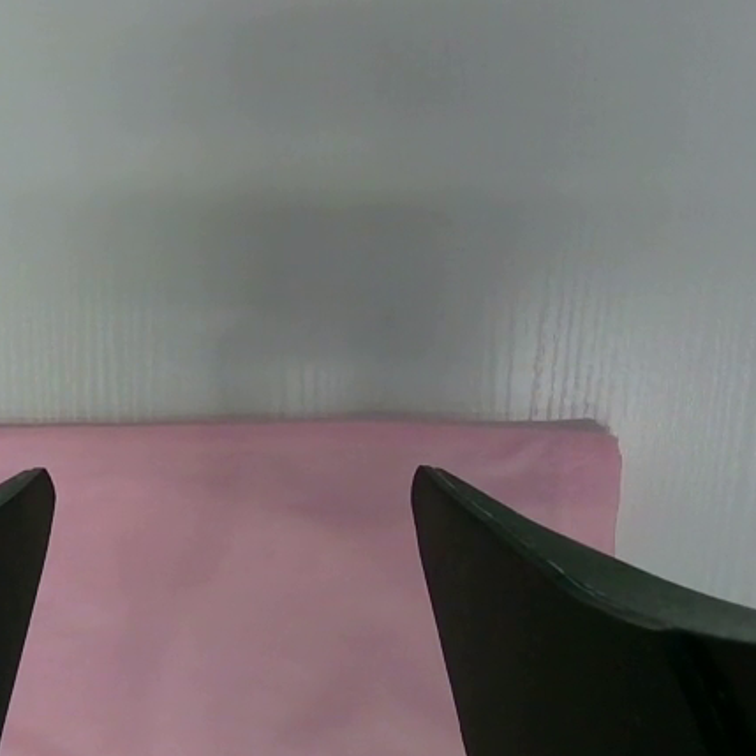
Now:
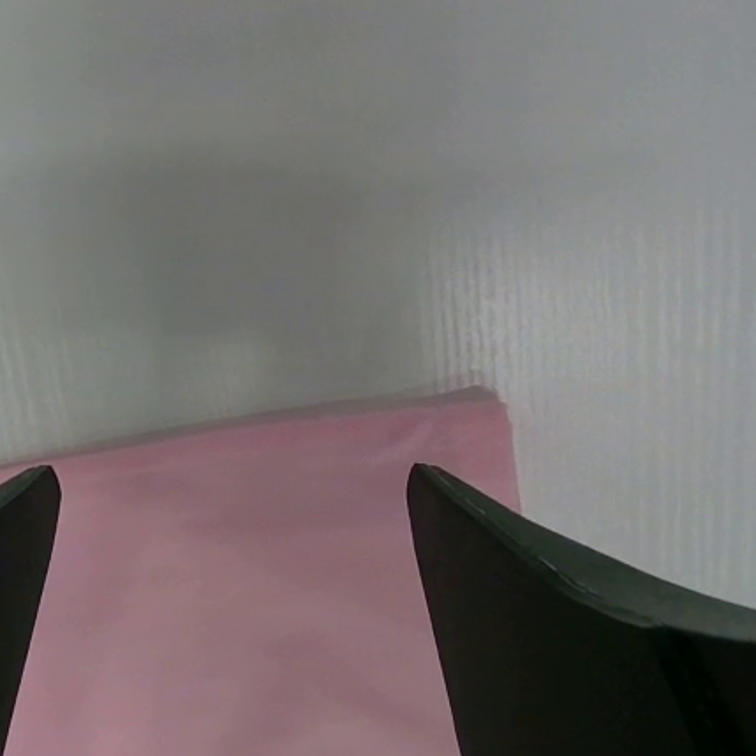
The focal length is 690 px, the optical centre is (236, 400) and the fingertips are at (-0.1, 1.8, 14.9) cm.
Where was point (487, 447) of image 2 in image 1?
[595, 475]
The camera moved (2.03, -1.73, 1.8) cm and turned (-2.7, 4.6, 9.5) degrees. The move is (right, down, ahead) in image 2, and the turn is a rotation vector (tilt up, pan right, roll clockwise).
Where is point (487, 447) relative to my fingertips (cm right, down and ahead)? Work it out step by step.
In image 1: (595, 475)
Lens distortion: small
Without the rotation = (595, 475) rotated by (2.7, -4.6, -9.5) degrees = (531, 387)
Shift in y = 387 - 447 = -60 px
Pixels from centre = 387 - 400 = -13 px
Depth = (focal length * move down - pixels from centre * move ahead) / shift = (690 * (-1.73) - (-13) * 1.8) / (-60) = (-1193.7 - (-23.4)) / (-60) = -1170.3 / (-60) = 19.5 cm
Right of the camera = (x - centre x) * depth / focal length = (487 - 236) * 19.5 / 690 = 7.1 cm
Down from the camera = (y - centre y) * depth / focal length = (447 - 400) * 19.5 / 690 = 1.3 cm
From the fingertips = (right, down, depth) - fingertips = (7.1, 1.3, 19.5) - (-0.1, 1.8, 14.9) = (7.2, -0.5, 4.6) cm
Is that point where the fingertips would close? no
